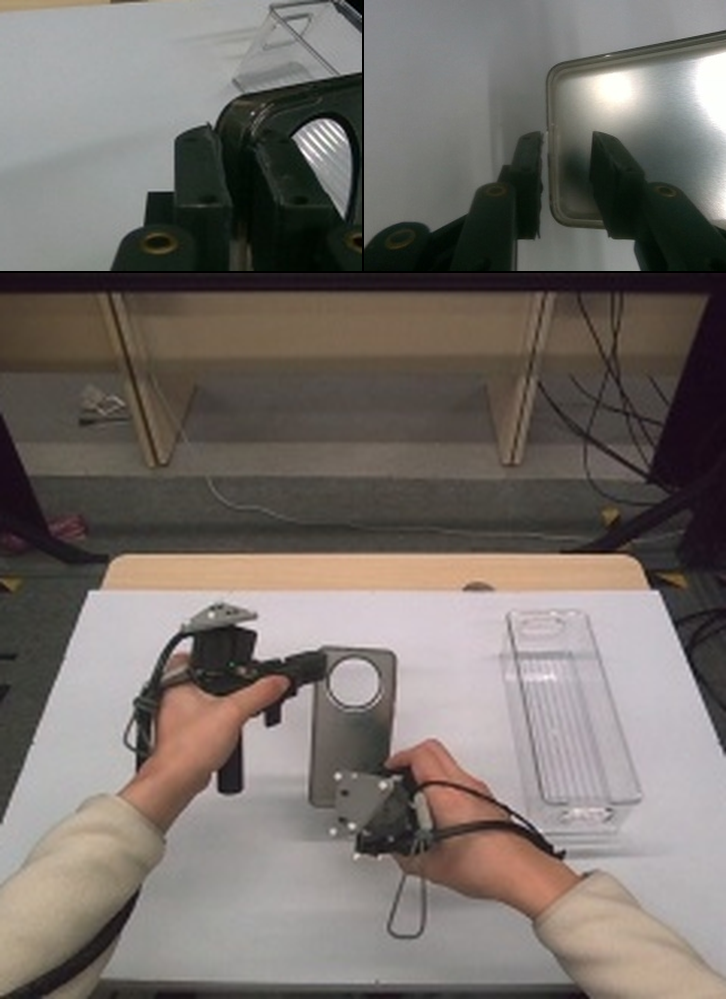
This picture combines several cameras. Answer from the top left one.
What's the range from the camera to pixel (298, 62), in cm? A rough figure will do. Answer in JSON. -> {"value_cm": 39}
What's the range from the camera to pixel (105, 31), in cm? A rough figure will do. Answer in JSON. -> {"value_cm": 38}
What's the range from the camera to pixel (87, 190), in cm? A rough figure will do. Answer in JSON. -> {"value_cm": 28}
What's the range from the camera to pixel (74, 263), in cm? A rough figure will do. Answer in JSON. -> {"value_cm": 25}
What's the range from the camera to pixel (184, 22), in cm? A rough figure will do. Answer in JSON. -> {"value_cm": 43}
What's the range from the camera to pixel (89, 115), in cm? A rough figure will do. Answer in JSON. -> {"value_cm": 32}
